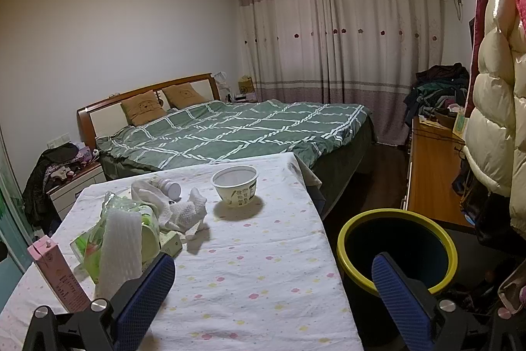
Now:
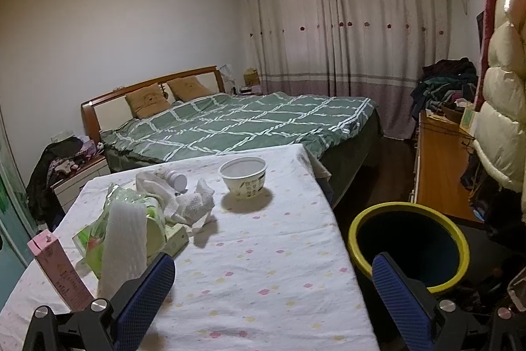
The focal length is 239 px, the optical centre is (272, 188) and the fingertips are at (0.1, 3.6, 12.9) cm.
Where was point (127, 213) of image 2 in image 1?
[124, 221]
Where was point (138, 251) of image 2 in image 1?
[134, 258]
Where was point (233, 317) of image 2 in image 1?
[224, 320]
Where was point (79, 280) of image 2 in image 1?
[77, 284]
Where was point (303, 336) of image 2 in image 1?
[290, 338]
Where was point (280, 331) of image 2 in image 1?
[269, 334]
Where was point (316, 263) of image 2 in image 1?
[305, 269]
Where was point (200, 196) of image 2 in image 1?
[193, 204]
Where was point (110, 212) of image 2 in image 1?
[107, 220]
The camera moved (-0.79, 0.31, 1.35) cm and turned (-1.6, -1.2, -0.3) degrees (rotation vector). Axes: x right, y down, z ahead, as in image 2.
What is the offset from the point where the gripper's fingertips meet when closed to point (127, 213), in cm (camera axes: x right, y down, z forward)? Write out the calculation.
Same point in image 1: (124, 221)
Lens distortion: too large to triangulate
Depth: about 20.8 cm
Right of the camera: about -14.7 cm
Down from the camera: about 2.5 cm
Offset = (right, down, depth) - fingertips = (-14.7, 2.5, 20.8) - (0.1, 3.6, 12.9) = (-14.8, -1.1, 7.9) cm
Between the fingers? no
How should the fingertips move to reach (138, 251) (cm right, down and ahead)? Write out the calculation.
Same point in image 1: (134, 258)
Lens distortion: too large to triangulate
Depth: about 19.7 cm
Right of the camera: about -12.9 cm
Down from the camera: about 6.0 cm
Offset = (right, down, depth) - fingertips = (-12.9, 6.0, 19.7) - (0.1, 3.6, 12.9) = (-13.0, 2.4, 6.8) cm
Between the fingers? no
